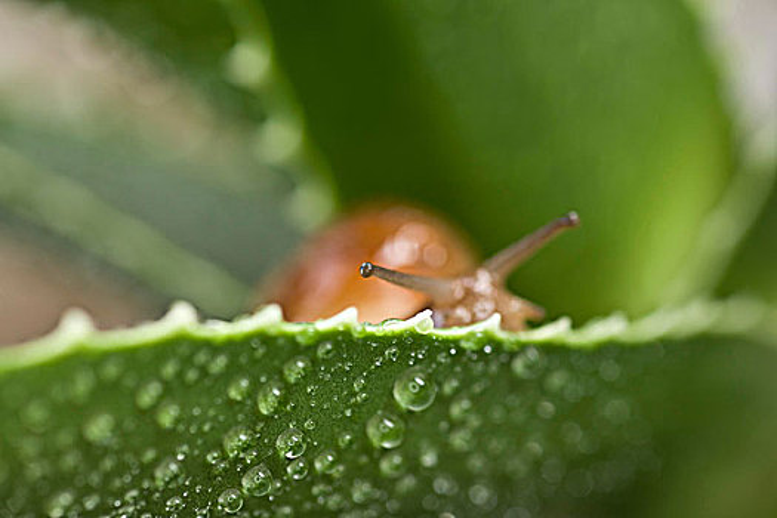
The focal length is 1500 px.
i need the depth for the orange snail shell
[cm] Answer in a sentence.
The camera is 13.6 cm from the orange snail shell.

